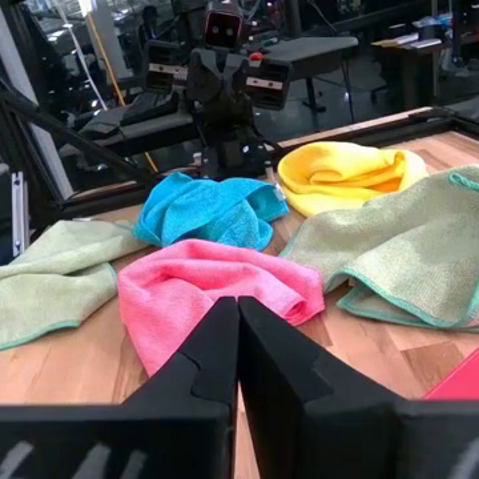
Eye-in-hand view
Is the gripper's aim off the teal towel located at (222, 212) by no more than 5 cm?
no
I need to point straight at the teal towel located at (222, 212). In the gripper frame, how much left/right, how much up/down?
right by 18 mm, down by 96 mm
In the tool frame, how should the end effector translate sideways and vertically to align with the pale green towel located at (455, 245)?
right by 214 mm, down by 79 mm
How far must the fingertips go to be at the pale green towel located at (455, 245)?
approximately 342 mm
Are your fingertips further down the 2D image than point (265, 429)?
no
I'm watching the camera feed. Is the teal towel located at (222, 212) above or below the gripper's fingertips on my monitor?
above
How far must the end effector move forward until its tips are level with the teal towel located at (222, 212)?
approximately 414 mm
